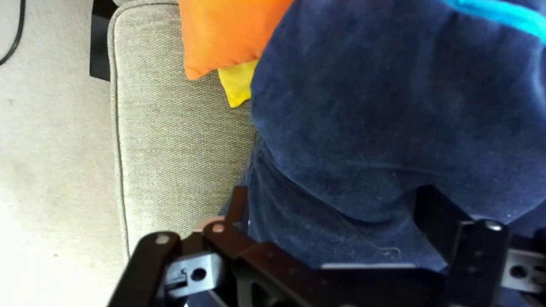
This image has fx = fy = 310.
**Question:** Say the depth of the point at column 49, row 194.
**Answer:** 0.871 m

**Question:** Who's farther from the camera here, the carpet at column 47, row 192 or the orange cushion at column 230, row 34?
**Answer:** The carpet

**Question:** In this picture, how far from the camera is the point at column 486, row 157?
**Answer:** 0.134 m

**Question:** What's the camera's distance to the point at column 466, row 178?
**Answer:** 0.140 m

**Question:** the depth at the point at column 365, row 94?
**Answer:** 0.145 m

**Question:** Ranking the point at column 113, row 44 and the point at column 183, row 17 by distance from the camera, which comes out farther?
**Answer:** The point at column 113, row 44

